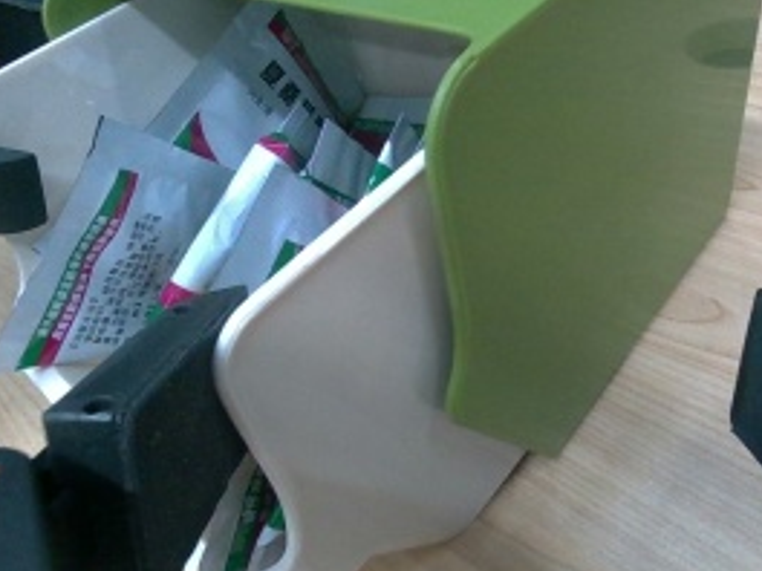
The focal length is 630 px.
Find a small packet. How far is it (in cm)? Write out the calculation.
Pixel: (145, 191)
Endpoints: (60, 362), (168, 145)
Apparent size = sqrt((168 - 60)**2 + (362 - 145)**2) = 242 px
Physical size ~ 6.4 cm
Distance from the camera = focal length * physical size / apparent size = 630 * 6.4 / 242 = 16.7 cm
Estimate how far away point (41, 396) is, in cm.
24.5
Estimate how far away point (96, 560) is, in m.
0.06
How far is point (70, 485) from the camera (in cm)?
6.2
